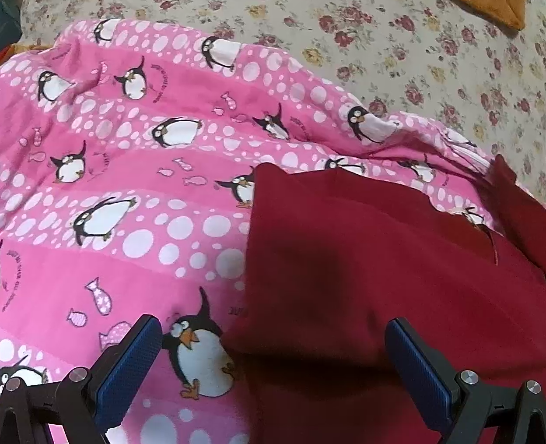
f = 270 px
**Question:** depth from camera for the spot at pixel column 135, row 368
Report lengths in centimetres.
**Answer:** The spot at pixel column 135, row 368 has a depth from the camera of 7.9 centimetres.

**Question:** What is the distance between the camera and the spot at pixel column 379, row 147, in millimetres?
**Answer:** Along the camera's viewing axis, the spot at pixel column 379, row 147 is 285 millimetres out.

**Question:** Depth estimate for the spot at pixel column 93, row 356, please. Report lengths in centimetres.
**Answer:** The camera sees the spot at pixel column 93, row 356 at a depth of 10.4 centimetres.

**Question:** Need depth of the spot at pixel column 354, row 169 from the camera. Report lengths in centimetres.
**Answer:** In camera coordinates, the spot at pixel column 354, row 169 has a depth of 28.9 centimetres.

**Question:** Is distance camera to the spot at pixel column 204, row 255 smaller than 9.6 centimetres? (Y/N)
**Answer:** N

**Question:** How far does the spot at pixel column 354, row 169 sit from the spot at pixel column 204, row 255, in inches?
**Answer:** The spot at pixel column 354, row 169 lies at a distance from the spot at pixel column 204, row 255 of about 7.9 inches.

